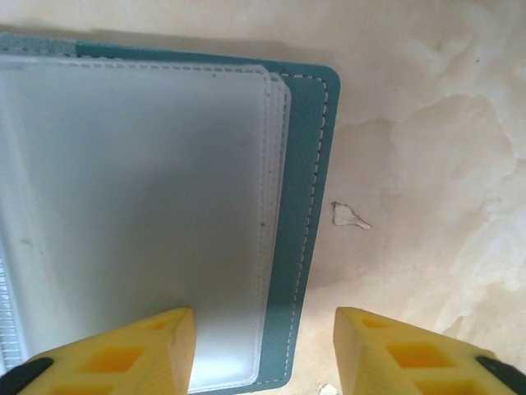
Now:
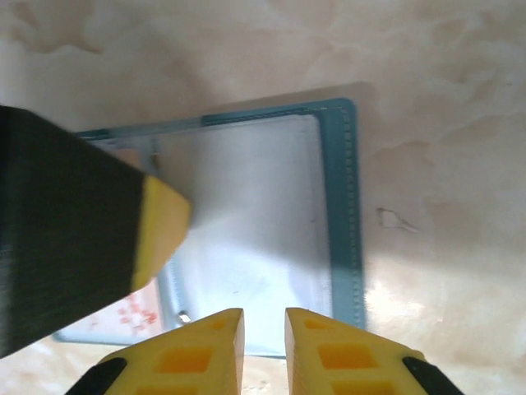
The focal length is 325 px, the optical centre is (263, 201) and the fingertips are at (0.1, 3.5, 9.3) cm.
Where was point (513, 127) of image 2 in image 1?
[472, 112]
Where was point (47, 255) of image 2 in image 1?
out of view
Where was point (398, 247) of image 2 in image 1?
[347, 248]
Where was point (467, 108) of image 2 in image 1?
[437, 83]
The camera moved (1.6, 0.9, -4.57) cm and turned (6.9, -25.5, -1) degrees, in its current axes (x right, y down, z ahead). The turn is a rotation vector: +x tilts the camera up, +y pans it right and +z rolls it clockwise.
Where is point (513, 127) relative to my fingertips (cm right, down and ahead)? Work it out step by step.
Match in image 1: (472, 112)
Lens distortion: small
With the camera's turn undone = (472, 112) rotated by (-6.9, 25.5, 1) degrees = (774, 122)
Shift in x = 774 - 513 = 261 px
Pixels from centre = 774 - 263 = 511 px
Depth = (focal length * move right - pixels from centre * move ahead) / shift = (325 * 1.6 - 511 * (-4.57)) / 261 = (520 - (-2335.27)) / 261 = 2855.27 / 261 = 10.9 cm
Right of the camera = (x - centre x) * depth / focal length = (513 - 263) * 10.9 / 325 = 8.4 cm
Down from the camera = (y - centre y) * depth / focal length = (127 - 201) * 10.9 / 325 = -2.5 cm
Offset = (right, down, depth) - fingertips = (8.4, -2.5, 10.9) - (0.1, 3.5, 9.3) = (8.3, -6.0, 1.6) cm
Between the fingers? no
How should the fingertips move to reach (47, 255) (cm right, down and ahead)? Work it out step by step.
Match in image 1: out of view, so can't triangulate
Depth by eye: about 7.7 cm
Right of the camera = (x - centre x) * depth / focal length = (47 - 263) * 7.7 / 325 = -5.1 cm
Down from the camera = (y - centre y) * depth / focal length = (255 - 201) * 7.7 / 325 = 1.3 cm
Offset = (right, down, depth) - fingertips = (-5.1, 1.3, 7.7) - (0.1, 3.5, 9.3) = (-5.2, -2.2, -1.6) cm
Between the fingers? no
